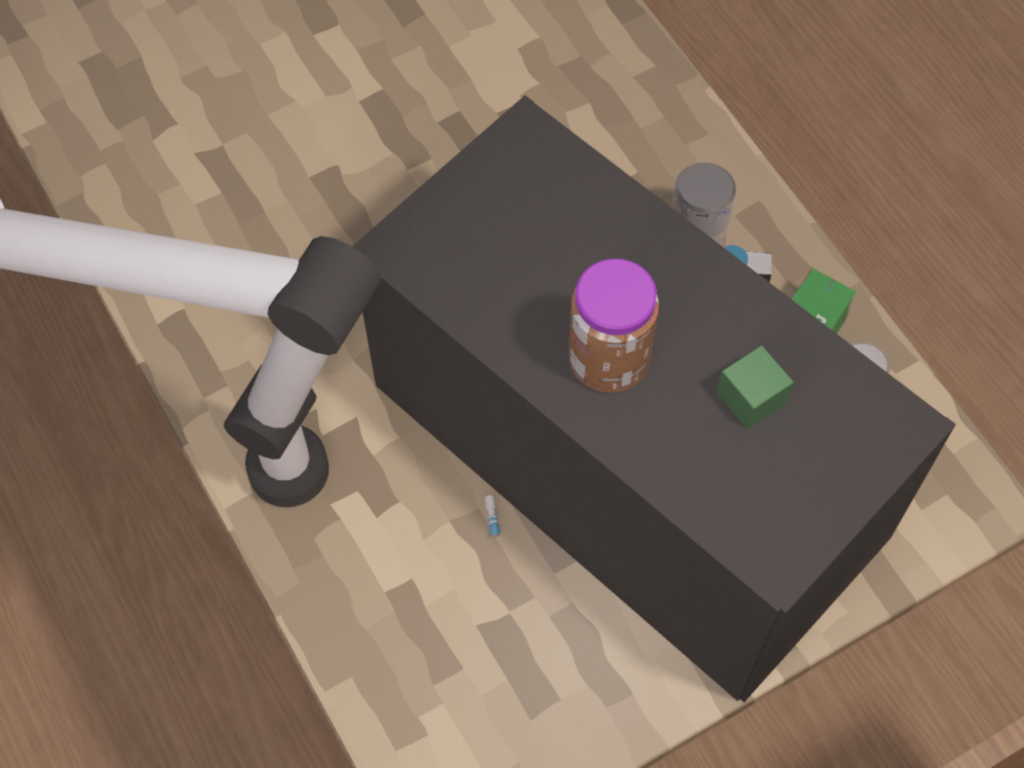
What depth does the camera see the block seen at (754, 387) at in meters?
About 1.42 m

Compute the depth of the jar seen at (612, 325) in camera coordinates. I need it in meters.
About 1.36 m

Okay, the spot at pixel (775, 566) versus the battery seen at (492, 516): which one's closer to the camera?
The spot at pixel (775, 566)

Range to the spot at pixel (449, 447) in meters?
About 1.74 m

Estimate the distance that separates the spot at pixel (775, 566) and the block seen at (754, 387). I need it in meters.
About 0.16 m

